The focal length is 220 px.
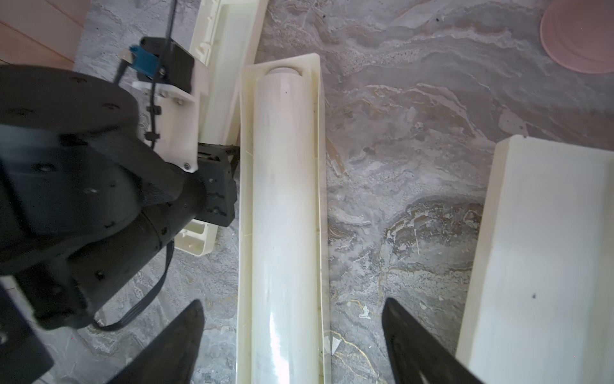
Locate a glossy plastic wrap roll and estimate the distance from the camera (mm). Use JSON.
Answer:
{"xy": [286, 200], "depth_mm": 196}

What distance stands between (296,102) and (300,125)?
0.021 m

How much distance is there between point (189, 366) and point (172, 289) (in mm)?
273

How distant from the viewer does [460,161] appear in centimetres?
23.5

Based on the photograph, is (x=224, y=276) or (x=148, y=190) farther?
(x=224, y=276)

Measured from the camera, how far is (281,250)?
196 mm

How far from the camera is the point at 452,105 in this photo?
24.2cm

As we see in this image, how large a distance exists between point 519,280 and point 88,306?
27.7 cm

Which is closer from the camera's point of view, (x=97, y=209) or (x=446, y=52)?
(x=97, y=209)

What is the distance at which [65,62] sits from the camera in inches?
16.06

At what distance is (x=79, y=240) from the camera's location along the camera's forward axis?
0.105 m

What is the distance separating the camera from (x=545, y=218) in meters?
0.154

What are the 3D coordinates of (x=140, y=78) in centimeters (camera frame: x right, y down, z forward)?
(-12.2, -8.2, 17.0)

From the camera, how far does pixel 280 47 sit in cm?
30.3

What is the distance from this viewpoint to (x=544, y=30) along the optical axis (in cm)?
22.8

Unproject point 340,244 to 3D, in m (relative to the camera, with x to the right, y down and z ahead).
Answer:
(0.054, 0.061, 0.258)

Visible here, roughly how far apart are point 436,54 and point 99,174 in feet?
1.082

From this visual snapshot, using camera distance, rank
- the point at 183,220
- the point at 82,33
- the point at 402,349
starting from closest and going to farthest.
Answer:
1. the point at 402,349
2. the point at 183,220
3. the point at 82,33
